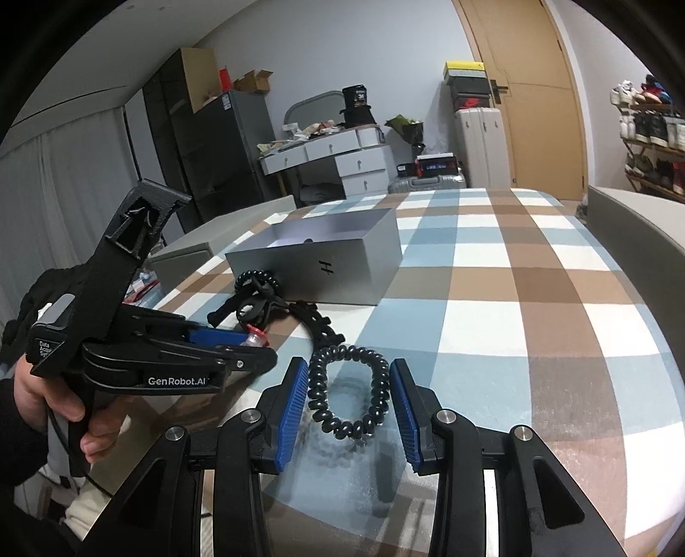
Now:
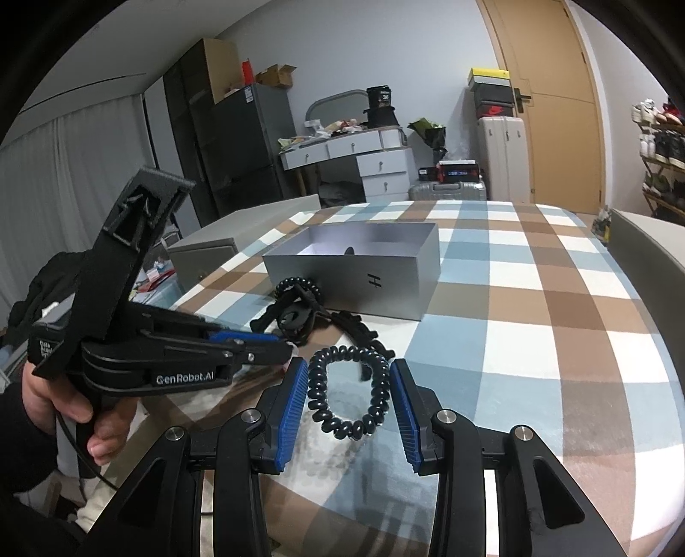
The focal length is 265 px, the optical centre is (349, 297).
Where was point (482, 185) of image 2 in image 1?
[461, 177]
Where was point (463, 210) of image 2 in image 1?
[435, 199]
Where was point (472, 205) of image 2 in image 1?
[444, 193]
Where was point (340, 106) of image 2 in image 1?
[317, 108]
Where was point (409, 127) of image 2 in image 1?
[386, 124]
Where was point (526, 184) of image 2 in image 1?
[506, 174]
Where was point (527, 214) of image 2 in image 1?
[500, 198]
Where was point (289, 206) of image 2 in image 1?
[265, 208]
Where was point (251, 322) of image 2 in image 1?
[209, 315]
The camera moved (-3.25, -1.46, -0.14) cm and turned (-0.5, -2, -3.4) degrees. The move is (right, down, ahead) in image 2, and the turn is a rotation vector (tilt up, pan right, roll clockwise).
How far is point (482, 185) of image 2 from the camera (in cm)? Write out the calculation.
In image 1: (461, 177)
Lens distortion: too large to triangulate
Depth by eye ≈ 127.0 cm
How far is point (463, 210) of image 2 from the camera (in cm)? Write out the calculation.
In image 1: (435, 199)
Lens distortion: too large to triangulate
Depth by eye ≈ 51.2 cm
